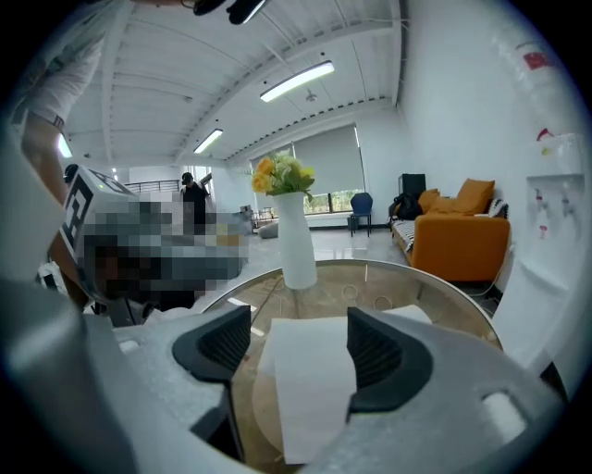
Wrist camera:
distance camera to the spot at pixel (x=391, y=243): 6ft
the spot at pixel (x=416, y=175) depth estimate: 6ft
distance camera to the spot at pixel (x=302, y=153): 11ft
closest to lens, the spot at pixel (x=386, y=218) or the spot at pixel (x=229, y=297): the spot at pixel (x=229, y=297)
the spot at pixel (x=413, y=183) z distance from camera: 6ft
viewer distance to the spot at pixel (x=353, y=246): 7ft
real distance the spot at pixel (x=386, y=218) to the spot at pixel (x=229, y=297): 11ft
distance from the spot at pixel (x=391, y=243) to the spot at pixel (x=413, y=183): 4ft
